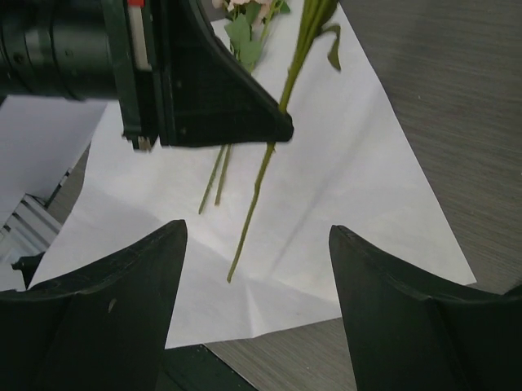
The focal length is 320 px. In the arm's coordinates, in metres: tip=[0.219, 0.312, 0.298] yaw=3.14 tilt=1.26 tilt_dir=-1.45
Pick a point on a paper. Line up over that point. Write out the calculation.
Paper: at (348, 171)
Where the gripper would land: (340, 284)
Error right in the image ≈ 0.024 m
Error up in the image ≈ 0.147 m
Image right, in the arm's axes = (cos(yaw), sin(yaw)) = (cos(3.14), sin(3.14)) = (-1.000, 0.002)
Image up, in the arm's axes = (-sin(yaw), cos(yaw)) = (-0.002, -1.000)
Move = error right * image right + error up * image up = 0.024 * (-1.000, 0.002) + 0.147 * (-0.002, -1.000) = (-0.024, -0.147) m
Goal = tip + move = (0.219, 0.312) + (-0.024, -0.147) = (0.195, 0.165) m
Length of the move = sqrt((-0.024)^2 + (-0.147)^2) = 0.149 m
Lined up before moving (within 0.02 m)? 0.149 >= 0.02, so no
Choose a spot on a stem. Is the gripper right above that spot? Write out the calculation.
Stem: at (225, 164)
Where the gripper would land: (340, 284)
Error right in the image ≈ -0.158 m
Error up in the image ≈ 0.183 m
Image right, in the arm's axes = (cos(yaw), sin(yaw)) = (cos(3.14), sin(3.14)) = (-1.000, 0.002)
Image up, in the arm's axes = (-sin(yaw), cos(yaw)) = (-0.002, -1.000)
Move = error right * image right + error up * image up = -0.158 * (-1.000, 0.002) + 0.183 * (-0.002, -1.000) = (0.158, -0.183) m
Goal = tip + move = (0.219, 0.312) + (0.158, -0.183) = (0.377, 0.129) m
Length of the move = sqrt(0.158^2 + (-0.183)^2) = 0.242 m
Lined up (within 0.02 m)? 0.242 >= 0.02, so no
